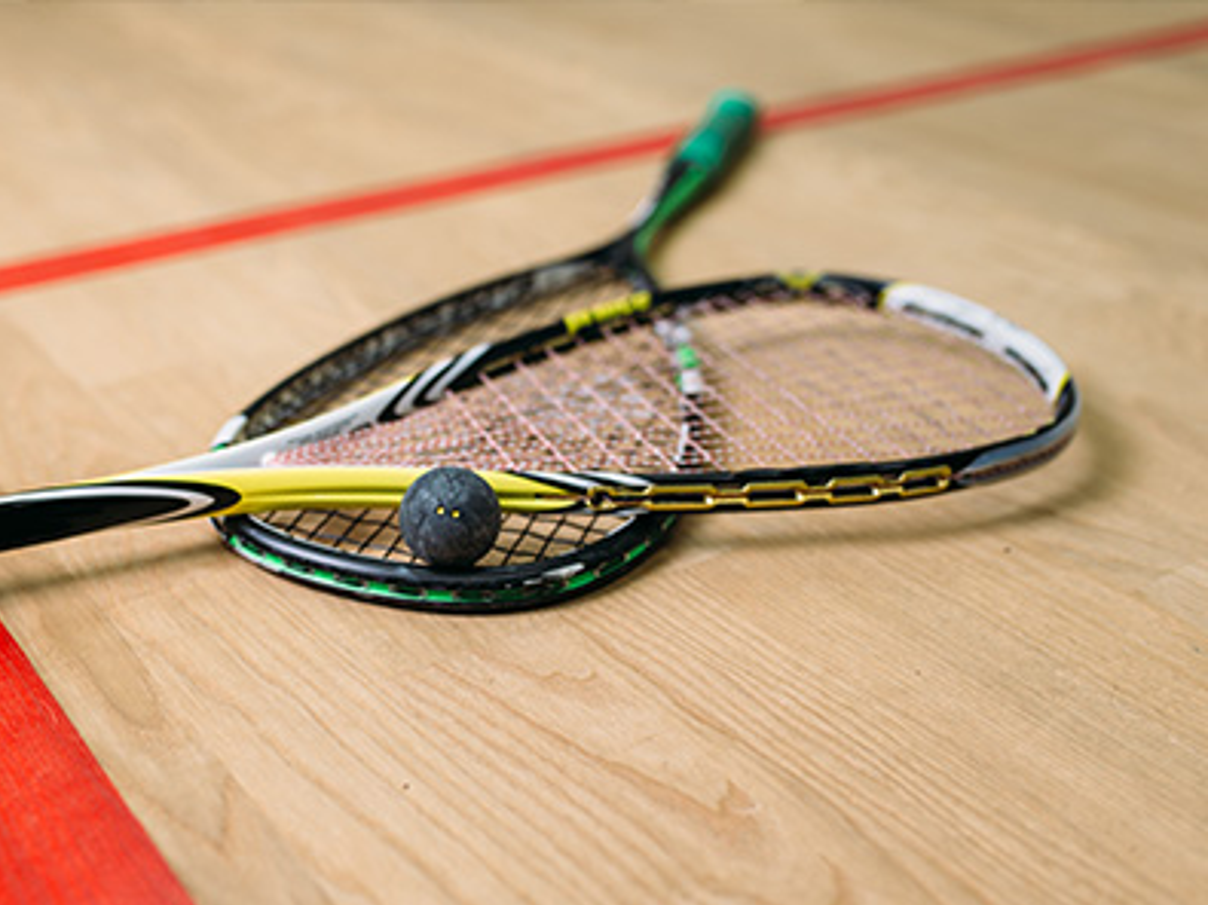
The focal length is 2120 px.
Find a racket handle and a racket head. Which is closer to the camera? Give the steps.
Racket handle: at (698, 163), depth: about 126.6 cm
Racket head: at (735, 398), depth: about 100.6 cm
Comparison: 100.6 < 126.6
Closer to the camera: racket head
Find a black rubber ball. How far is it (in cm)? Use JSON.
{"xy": [451, 518], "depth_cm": 83.1}
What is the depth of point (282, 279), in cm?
115.8
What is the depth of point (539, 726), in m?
0.803
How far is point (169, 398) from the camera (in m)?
1.021
